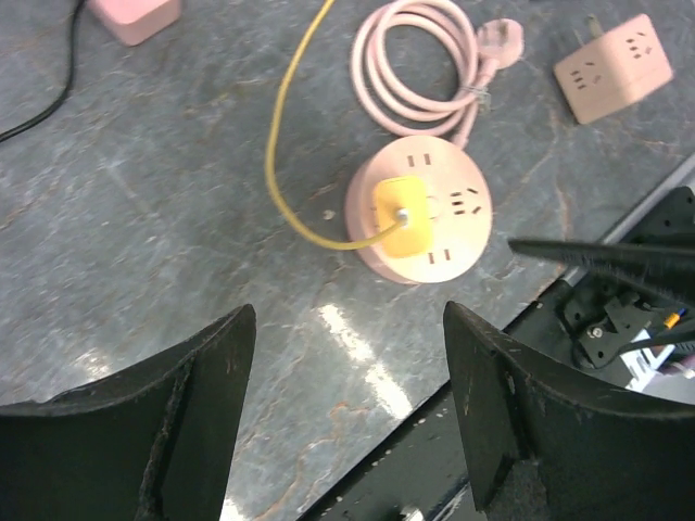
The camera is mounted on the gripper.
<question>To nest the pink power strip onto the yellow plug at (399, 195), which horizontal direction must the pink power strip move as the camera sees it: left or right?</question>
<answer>right</answer>
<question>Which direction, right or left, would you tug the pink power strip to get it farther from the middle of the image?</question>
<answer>left</answer>
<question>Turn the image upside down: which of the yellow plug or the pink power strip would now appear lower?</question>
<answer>the pink power strip</answer>
